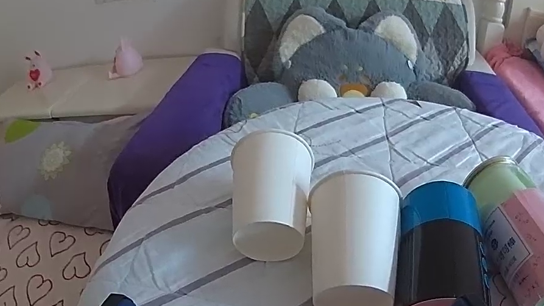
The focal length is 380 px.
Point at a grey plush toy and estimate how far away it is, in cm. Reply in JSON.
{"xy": [317, 58], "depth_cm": 90.6}
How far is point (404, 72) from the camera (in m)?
0.90
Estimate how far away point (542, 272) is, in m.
0.21
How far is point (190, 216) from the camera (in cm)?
32.3
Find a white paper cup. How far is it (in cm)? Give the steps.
Position in the image: (354, 206)
Edges: (312, 245), (396, 245)
Size in the image = 396 − 312 = 84 px
True size ≈ 5.5 cm
Distance from the camera = focal length × true size ÷ size in the image = 380 × 5.5 ÷ 84 = 24.9 cm
